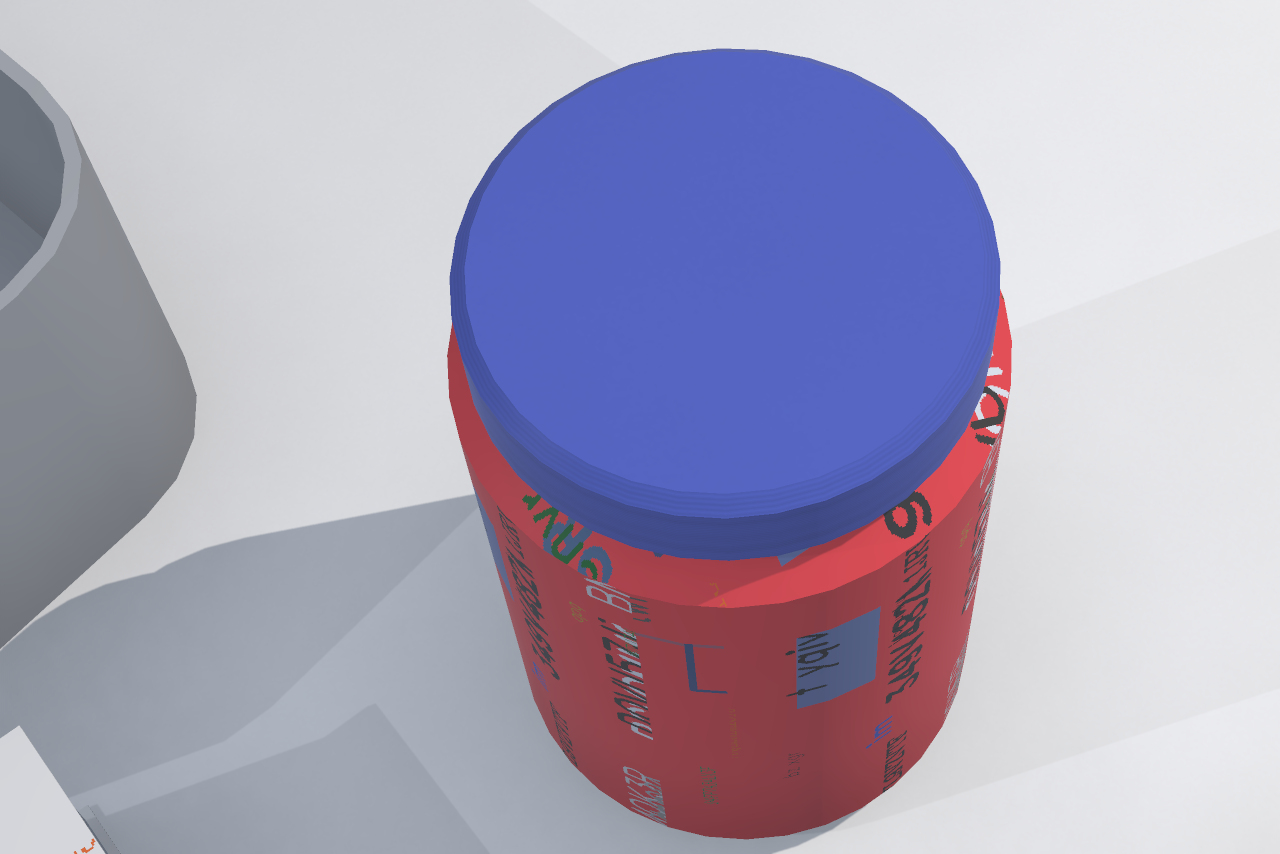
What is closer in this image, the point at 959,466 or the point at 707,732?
the point at 959,466

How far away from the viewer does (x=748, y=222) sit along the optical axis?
0.26 meters

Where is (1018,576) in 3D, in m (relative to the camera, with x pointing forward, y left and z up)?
(0.360, -0.060, -0.024)

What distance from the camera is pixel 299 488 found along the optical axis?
1.231ft

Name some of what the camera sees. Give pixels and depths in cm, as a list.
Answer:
- jar [733,429]: 24.8 cm

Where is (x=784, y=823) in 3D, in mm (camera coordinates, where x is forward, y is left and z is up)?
(331, -21, -58)

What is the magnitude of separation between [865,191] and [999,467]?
0.383 ft

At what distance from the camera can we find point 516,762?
0.35 meters

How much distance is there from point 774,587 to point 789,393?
0.02 metres

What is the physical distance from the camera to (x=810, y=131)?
26.6 cm

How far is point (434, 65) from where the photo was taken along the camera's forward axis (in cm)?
41.4

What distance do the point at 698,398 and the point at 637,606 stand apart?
2.9cm

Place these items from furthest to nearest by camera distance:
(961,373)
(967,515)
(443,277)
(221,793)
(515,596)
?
(443,277) > (221,793) > (515,596) > (967,515) > (961,373)

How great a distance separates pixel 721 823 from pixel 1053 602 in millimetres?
67

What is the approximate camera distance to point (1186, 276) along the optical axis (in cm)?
38.4

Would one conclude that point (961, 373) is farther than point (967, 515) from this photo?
No

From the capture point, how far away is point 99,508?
362 millimetres

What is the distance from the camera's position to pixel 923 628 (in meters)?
0.29
